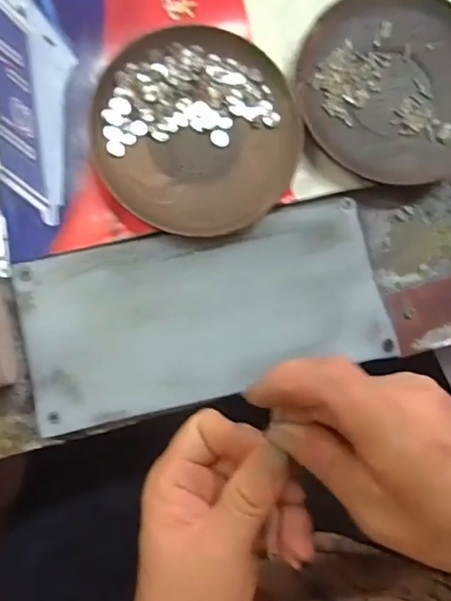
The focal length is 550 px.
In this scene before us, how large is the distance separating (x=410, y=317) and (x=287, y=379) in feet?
0.46

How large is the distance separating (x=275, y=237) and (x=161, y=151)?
3.15 inches

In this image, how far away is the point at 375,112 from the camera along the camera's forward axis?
1.102ft

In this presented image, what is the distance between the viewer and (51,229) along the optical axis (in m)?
0.30

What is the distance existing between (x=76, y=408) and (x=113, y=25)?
219 mm

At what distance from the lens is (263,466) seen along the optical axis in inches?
9.81

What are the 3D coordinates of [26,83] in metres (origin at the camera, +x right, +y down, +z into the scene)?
(-0.115, -0.123, 0.306)

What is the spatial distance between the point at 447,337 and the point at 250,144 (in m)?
0.16

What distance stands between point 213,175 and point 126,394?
0.13 meters

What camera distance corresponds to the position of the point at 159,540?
0.824 ft

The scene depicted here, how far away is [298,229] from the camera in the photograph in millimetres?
320

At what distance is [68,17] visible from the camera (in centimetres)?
31.4

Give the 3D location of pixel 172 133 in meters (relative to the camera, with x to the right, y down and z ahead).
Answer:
(-0.033, -0.094, 0.313)

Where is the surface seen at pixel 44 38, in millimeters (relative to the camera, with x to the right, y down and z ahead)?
(-105, -149, 310)

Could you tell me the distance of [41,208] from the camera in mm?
300

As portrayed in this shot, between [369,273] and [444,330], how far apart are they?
5.8 cm

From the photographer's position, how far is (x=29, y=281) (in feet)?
0.95

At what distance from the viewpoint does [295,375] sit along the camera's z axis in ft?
0.71
